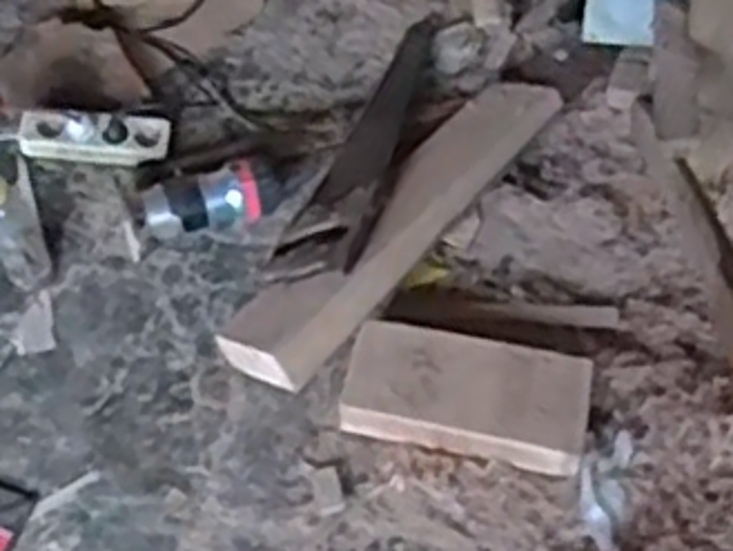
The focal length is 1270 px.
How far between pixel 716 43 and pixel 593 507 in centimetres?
53.2

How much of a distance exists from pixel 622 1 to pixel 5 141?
0.844 m

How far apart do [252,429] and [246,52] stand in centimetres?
60.1

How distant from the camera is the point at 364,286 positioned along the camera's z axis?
57.78 inches

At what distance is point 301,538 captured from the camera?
1396 millimetres

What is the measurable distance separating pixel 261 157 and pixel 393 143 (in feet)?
0.555

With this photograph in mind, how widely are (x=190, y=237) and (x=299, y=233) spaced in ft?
0.470

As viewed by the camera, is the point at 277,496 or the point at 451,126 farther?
the point at 451,126

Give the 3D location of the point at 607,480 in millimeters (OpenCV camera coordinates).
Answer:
(253, 217, 1394)

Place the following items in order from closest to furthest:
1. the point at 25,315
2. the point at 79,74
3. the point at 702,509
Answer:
1. the point at 702,509
2. the point at 25,315
3. the point at 79,74

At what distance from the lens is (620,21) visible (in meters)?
1.717

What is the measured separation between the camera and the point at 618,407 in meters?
1.443

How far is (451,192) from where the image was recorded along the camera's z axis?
1.529 metres

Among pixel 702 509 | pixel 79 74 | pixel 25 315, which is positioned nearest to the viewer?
pixel 702 509

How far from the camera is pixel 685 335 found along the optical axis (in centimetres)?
147.7

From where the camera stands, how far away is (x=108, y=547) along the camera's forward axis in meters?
1.385

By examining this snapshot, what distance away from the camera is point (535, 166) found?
1.663 metres

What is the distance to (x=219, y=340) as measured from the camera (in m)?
1.490

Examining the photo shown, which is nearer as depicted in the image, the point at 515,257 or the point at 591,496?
the point at 591,496

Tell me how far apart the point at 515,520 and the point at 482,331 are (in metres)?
0.244

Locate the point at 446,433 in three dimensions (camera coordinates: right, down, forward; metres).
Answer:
(0.088, 0.177, 1.449)

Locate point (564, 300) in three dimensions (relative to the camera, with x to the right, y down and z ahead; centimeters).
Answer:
(23.4, 2.9, 155.3)

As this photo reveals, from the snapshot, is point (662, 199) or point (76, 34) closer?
point (662, 199)
